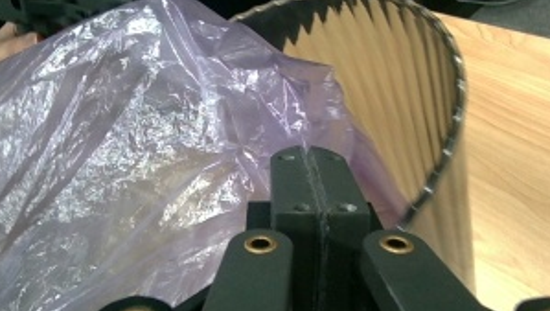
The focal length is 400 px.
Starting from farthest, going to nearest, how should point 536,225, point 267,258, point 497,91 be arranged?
1. point 497,91
2. point 536,225
3. point 267,258

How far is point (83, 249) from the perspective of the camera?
14.7 cm

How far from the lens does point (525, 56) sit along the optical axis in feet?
1.513

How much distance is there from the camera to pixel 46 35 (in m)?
0.249

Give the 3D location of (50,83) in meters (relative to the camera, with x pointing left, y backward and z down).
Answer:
(0.103, -0.182, -0.033)

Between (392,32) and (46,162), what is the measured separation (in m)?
0.172

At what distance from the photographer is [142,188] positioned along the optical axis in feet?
0.526

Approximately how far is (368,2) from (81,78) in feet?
0.478

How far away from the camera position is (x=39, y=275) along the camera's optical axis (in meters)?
0.143

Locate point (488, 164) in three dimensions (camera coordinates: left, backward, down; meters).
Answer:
(-0.210, -0.394, 0.009)

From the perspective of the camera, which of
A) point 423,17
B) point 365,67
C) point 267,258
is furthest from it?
point 365,67

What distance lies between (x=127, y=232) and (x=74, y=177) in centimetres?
4.0

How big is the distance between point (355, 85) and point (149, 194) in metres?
0.135

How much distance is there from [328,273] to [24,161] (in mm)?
150

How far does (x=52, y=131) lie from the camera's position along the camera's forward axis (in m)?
0.175

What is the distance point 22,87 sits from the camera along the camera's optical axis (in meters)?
0.183

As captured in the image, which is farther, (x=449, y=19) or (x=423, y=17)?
(x=449, y=19)

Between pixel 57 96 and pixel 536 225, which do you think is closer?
pixel 57 96

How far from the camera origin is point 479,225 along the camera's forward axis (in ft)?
1.178

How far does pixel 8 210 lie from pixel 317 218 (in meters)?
0.145

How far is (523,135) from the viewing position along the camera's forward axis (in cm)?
39.7

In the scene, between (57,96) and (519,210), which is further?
(519,210)

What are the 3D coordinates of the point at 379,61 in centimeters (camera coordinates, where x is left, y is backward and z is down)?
(-5.7, -21.6, -5.1)
